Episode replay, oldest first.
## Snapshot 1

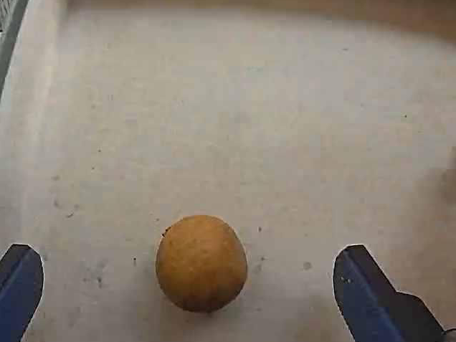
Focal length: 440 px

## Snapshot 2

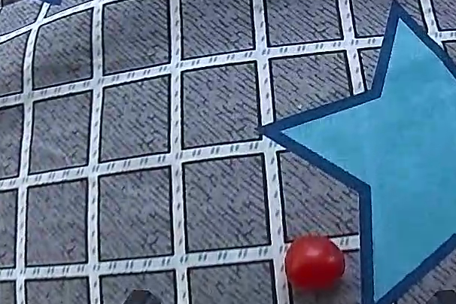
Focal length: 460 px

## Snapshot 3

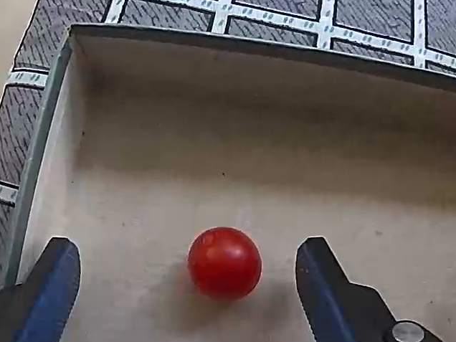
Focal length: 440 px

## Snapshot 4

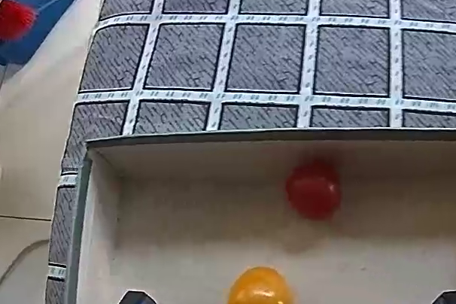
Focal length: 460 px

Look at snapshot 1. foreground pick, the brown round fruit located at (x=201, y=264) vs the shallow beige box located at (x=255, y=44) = the brown round fruit
